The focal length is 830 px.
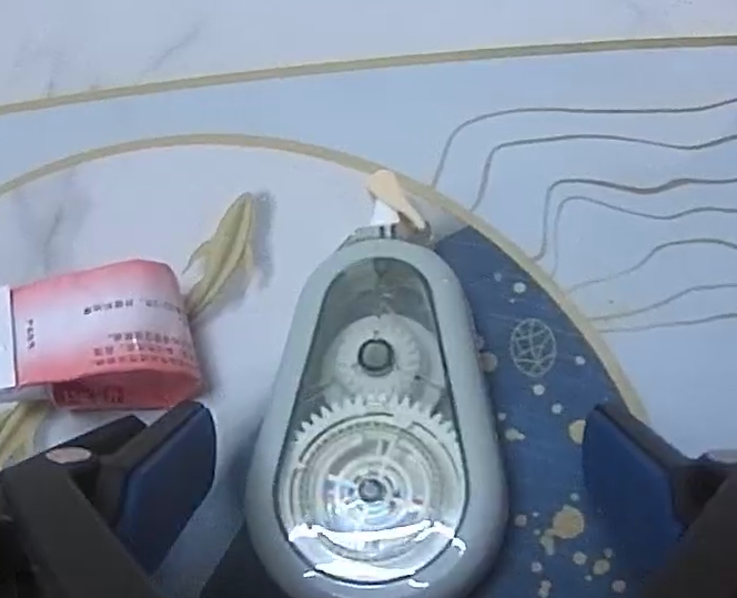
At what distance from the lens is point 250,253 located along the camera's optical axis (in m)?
0.20

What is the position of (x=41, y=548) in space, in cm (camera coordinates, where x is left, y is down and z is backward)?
(3.2, 2.5, -7.5)

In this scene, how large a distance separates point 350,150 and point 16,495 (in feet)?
0.47

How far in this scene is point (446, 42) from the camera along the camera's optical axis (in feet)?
0.73

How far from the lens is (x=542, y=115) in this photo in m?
0.21

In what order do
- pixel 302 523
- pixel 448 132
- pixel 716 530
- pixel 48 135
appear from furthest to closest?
pixel 48 135 → pixel 448 132 → pixel 302 523 → pixel 716 530

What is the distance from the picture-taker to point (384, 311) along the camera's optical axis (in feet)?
0.58

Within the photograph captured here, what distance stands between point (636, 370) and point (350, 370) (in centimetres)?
6.3

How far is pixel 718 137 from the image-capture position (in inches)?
7.77

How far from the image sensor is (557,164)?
201 millimetres

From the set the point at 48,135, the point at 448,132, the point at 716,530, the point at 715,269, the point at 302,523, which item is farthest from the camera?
the point at 48,135

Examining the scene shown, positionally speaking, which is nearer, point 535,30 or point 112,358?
point 112,358

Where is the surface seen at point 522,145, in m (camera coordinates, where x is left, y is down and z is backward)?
(-0.039, -0.039, -0.205)

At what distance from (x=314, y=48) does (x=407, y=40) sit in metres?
0.03

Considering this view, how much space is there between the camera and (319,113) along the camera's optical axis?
21.9 cm

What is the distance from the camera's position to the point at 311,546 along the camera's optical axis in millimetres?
156

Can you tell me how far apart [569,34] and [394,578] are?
15.3 centimetres

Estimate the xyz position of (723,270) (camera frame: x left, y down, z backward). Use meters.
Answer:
(-0.083, -0.006, -0.183)

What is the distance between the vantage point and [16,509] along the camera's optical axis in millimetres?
84

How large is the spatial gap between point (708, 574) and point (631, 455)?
0.162 feet

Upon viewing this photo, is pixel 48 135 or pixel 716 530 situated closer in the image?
pixel 716 530

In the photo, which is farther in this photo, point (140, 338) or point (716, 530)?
point (140, 338)

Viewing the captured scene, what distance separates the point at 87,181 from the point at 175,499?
0.13 m
